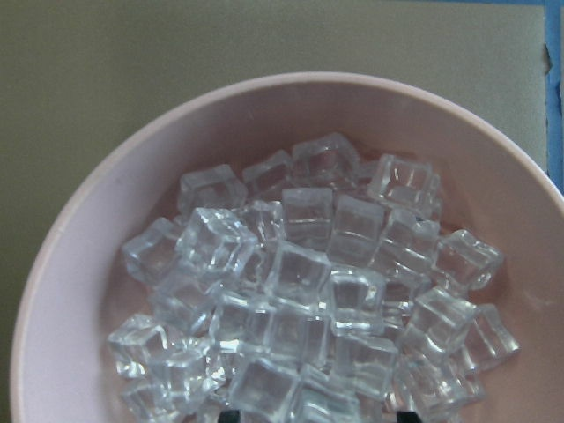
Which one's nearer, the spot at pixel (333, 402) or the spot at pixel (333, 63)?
The spot at pixel (333, 402)
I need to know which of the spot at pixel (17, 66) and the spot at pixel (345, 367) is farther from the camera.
The spot at pixel (17, 66)
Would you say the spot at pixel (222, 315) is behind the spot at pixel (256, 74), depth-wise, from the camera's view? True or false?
False
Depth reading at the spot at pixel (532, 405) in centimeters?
16.5 cm
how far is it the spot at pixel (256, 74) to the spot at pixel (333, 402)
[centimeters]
17.4 cm
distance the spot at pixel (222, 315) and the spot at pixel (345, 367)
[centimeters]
5.6 cm
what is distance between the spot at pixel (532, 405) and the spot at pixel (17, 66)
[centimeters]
30.4 cm
